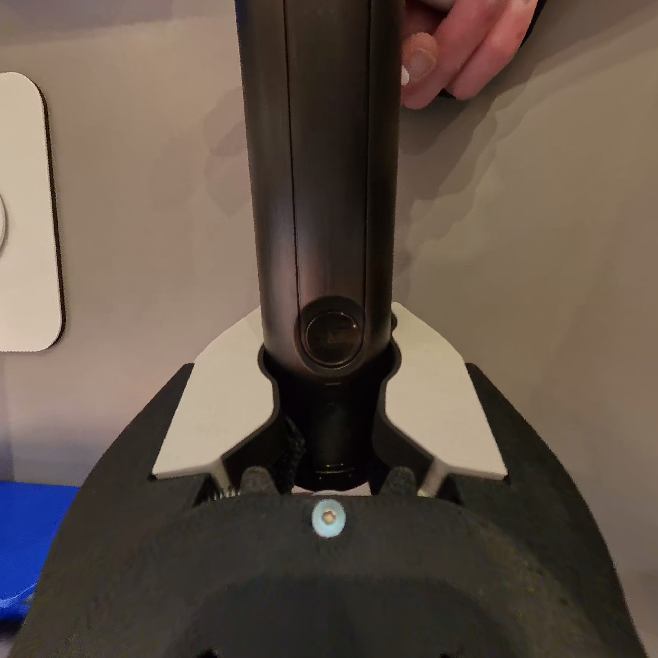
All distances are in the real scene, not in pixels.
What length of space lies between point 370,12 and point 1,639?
19.67 inches

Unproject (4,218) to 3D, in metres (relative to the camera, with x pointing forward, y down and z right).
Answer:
(0.230, -0.092, -0.271)

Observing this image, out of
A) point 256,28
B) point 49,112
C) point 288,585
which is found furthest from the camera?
point 49,112

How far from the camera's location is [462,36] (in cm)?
13.3

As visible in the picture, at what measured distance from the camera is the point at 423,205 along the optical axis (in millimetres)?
190

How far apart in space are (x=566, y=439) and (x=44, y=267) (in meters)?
0.421

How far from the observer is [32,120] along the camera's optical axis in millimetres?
224

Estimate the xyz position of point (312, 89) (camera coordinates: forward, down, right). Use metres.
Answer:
(0.066, -0.058, -0.004)

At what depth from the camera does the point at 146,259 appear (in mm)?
223

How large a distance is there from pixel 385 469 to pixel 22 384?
33.2 centimetres

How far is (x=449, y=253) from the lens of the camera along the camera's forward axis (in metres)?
0.190

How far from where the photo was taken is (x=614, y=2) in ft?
0.542

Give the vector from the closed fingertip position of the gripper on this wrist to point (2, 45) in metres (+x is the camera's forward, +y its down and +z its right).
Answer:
(0.084, -0.223, -0.270)

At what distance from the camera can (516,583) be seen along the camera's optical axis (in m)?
0.042

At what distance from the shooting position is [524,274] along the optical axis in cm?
18.3

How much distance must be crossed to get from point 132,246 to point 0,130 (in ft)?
0.490

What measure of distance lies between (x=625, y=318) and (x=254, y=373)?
23.2 centimetres

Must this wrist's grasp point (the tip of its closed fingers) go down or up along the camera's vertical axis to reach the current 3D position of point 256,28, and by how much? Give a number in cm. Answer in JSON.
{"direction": "up", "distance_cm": 6.1}

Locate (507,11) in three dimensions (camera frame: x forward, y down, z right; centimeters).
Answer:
(12.7, -14.6, 8.2)

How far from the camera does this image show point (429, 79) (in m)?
0.147

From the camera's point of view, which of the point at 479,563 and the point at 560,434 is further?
the point at 560,434

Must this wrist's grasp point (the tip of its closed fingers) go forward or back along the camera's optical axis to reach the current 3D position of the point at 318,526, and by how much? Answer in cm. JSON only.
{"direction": "back", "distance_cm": 9.4}

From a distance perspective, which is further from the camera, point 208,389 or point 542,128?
point 542,128

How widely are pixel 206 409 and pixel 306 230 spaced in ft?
0.181

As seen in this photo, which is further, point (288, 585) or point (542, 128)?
point (542, 128)

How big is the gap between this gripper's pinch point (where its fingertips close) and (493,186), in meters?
0.142

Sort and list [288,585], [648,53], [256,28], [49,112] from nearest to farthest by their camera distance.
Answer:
[288,585]
[256,28]
[648,53]
[49,112]
